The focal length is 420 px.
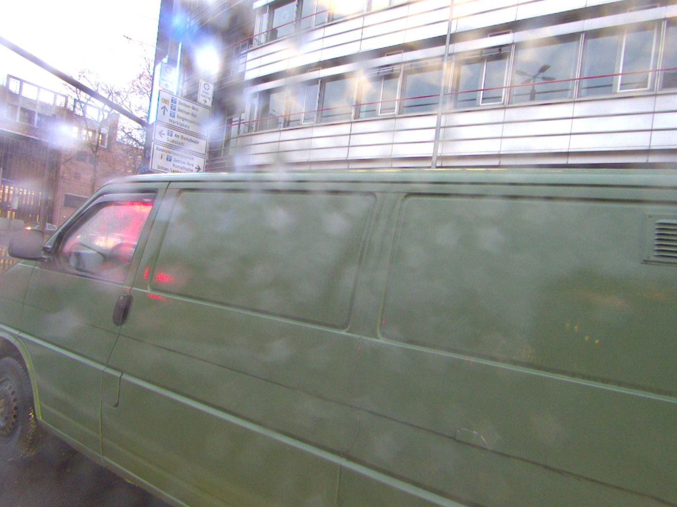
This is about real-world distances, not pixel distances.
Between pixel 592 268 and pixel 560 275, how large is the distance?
16 centimetres

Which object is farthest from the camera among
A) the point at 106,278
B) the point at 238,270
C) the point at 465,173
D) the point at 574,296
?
the point at 106,278

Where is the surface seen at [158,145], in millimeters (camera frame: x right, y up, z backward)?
(-6602, 3771, -15071)

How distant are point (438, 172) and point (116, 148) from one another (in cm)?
1593

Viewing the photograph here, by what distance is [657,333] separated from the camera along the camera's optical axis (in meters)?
1.15

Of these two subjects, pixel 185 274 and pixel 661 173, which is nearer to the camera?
pixel 661 173

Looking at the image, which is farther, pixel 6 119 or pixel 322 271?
pixel 6 119

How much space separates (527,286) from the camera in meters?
1.19

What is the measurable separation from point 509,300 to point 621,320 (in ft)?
0.86

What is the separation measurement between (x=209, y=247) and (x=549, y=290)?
1.39 metres

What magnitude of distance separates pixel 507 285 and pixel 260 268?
870 millimetres

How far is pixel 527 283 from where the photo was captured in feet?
3.93

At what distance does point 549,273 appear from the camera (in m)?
1.33

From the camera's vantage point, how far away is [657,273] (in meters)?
1.19

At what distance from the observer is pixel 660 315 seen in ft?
3.47

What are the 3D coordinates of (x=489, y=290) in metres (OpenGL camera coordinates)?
(0.43, -0.10, -1.22)

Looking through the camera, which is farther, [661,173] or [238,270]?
[238,270]

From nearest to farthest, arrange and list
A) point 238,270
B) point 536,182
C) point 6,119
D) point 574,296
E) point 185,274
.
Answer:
point 574,296, point 536,182, point 238,270, point 185,274, point 6,119

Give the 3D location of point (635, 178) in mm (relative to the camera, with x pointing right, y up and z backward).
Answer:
(838, 204, -1220)

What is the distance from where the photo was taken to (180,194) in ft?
6.98

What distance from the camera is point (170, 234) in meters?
2.05

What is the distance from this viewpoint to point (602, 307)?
1207 millimetres

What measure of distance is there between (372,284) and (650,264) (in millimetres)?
824
